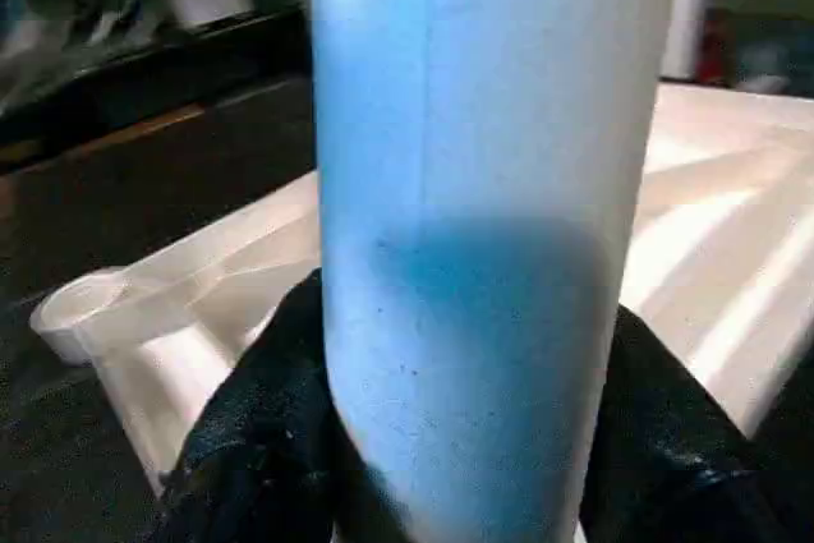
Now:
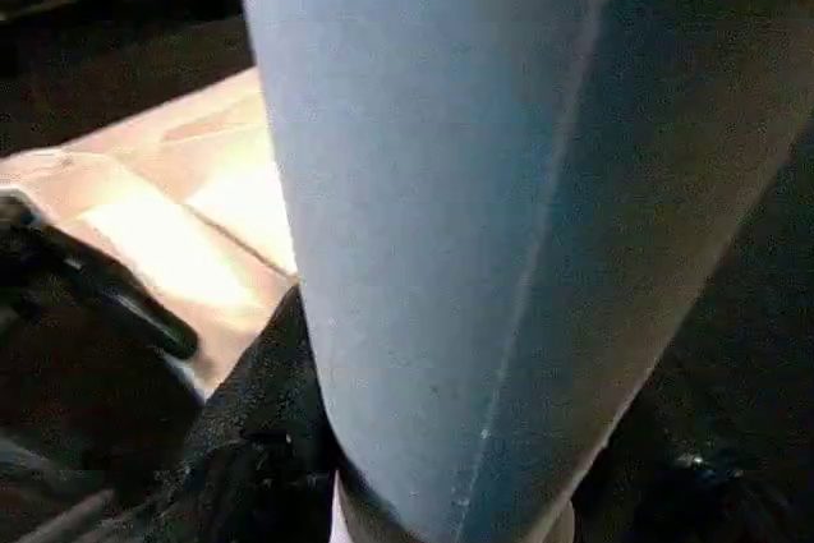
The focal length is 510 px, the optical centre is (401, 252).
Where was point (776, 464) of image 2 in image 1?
out of view
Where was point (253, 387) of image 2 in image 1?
on the gripper
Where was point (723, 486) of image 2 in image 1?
on the gripper
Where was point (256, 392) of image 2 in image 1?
on the gripper
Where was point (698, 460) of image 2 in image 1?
on the gripper
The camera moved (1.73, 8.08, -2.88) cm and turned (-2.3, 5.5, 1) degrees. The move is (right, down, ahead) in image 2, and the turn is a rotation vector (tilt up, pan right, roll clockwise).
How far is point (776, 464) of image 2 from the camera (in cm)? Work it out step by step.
In image 1: out of view, so can't triangulate
Estimated depth: about 17.2 cm
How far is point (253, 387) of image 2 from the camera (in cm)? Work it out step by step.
In image 1: it moves with the camera, so can't triangulate
Estimated depth: about 7.5 cm
